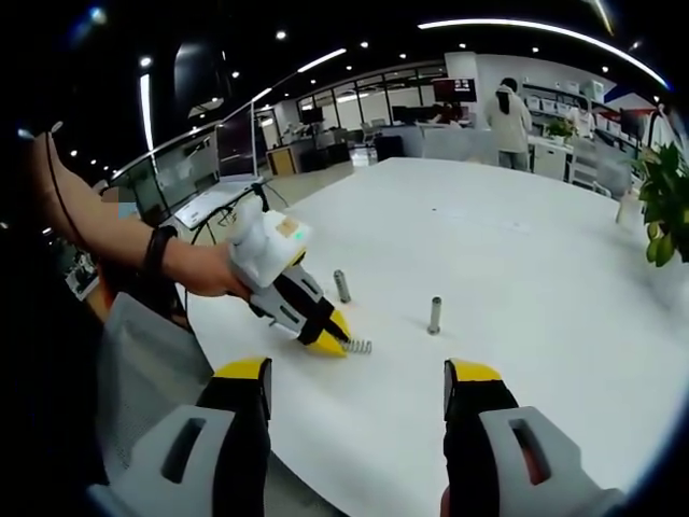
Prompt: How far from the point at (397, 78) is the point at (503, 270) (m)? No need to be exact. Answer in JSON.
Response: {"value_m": 5.96}

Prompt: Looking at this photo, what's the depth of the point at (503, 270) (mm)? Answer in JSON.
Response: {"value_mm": 332}

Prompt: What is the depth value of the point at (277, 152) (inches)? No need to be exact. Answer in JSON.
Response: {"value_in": 183}

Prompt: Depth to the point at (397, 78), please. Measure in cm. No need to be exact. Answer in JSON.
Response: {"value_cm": 412}

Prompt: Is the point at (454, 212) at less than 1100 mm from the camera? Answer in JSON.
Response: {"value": true}

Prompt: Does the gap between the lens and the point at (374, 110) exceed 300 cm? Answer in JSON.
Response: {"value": true}

